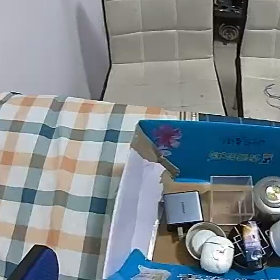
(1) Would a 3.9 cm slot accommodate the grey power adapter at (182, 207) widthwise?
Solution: nope
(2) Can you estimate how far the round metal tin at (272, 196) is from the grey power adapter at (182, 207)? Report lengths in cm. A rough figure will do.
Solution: About 14 cm apart.
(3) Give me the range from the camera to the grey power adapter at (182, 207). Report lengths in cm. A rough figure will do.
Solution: Maybe 49 cm.
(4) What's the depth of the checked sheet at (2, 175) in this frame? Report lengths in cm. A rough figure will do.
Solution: Depth: 55 cm.
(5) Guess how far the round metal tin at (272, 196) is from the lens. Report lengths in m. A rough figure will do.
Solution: Depth: 0.48 m.
